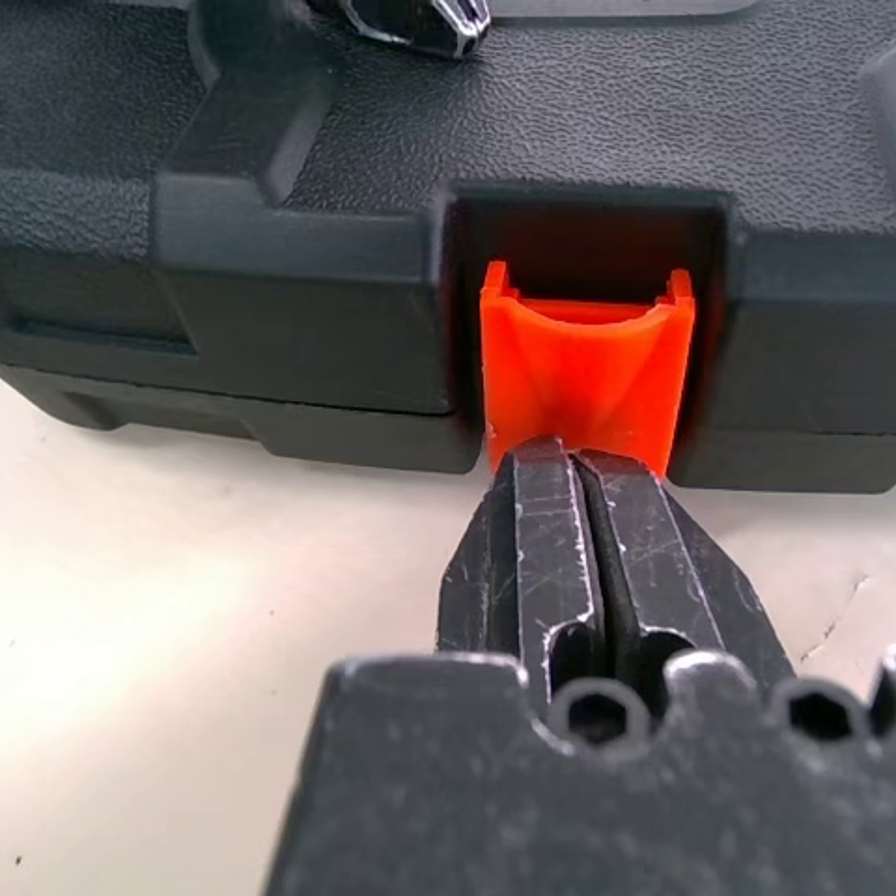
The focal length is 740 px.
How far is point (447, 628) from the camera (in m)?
0.064
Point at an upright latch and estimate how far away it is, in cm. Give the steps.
Location: (588, 363)
Edge pixels: (482, 363), (685, 374)
Apparent span = √((685 - 482)² + (374 - 363)²) = 203 px
Physical span ≈ 2.7 cm
Distance = focal length · physical span / apparent span = 740 · 2.7 / 203 = 9.8 cm
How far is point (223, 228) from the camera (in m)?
0.094
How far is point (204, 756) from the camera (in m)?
0.119
